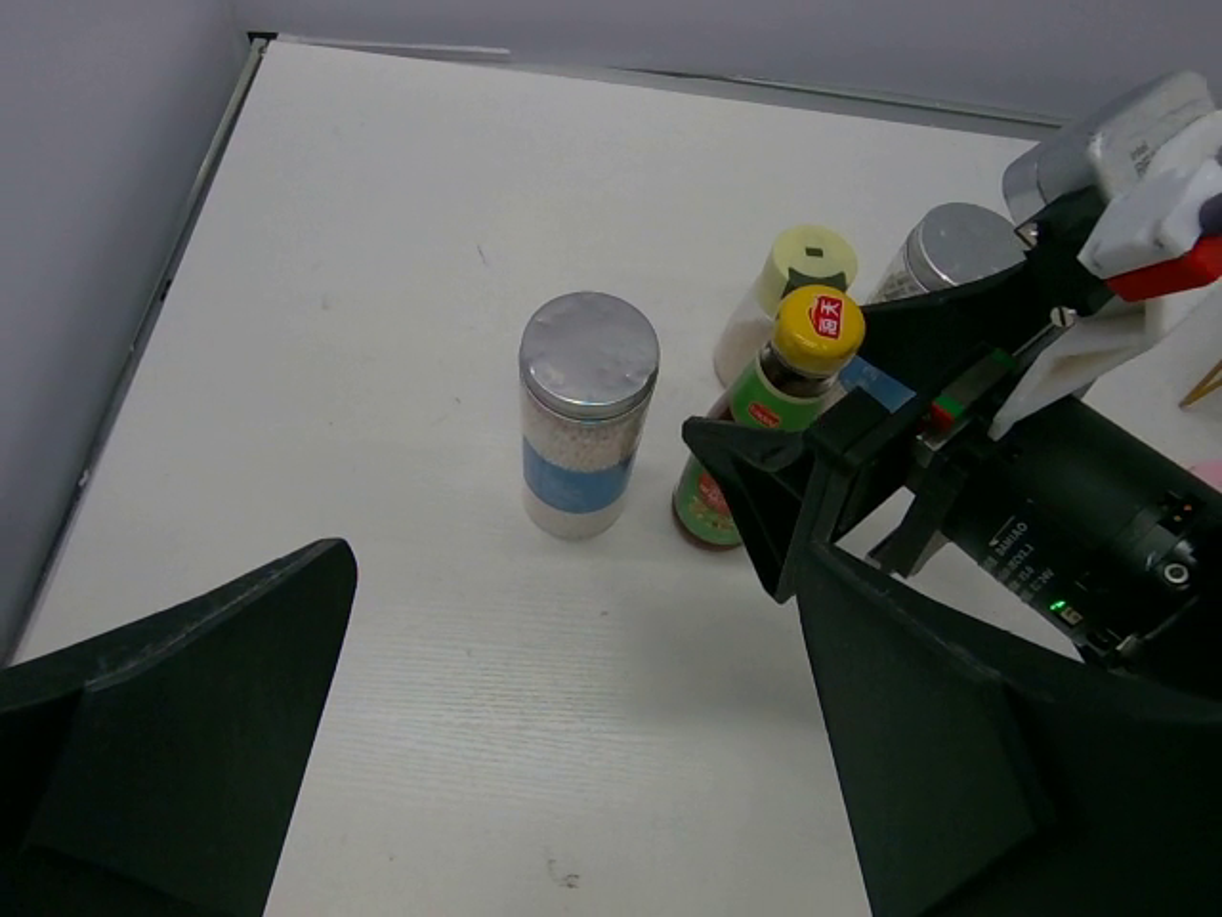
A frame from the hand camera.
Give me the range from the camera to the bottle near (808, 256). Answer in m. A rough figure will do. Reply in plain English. From the lens, the bottle near (808, 256) is about 0.39 meters away.
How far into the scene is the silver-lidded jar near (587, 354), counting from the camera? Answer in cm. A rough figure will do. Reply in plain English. Seen from the camera, the silver-lidded jar near (587, 354) lies at a depth of 30 centimeters.
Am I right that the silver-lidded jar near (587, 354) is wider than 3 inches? no
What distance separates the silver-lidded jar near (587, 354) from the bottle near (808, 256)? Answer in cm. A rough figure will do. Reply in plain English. Between the silver-lidded jar near (587, 354) and the bottle near (808, 256), the distance is 16 centimeters.
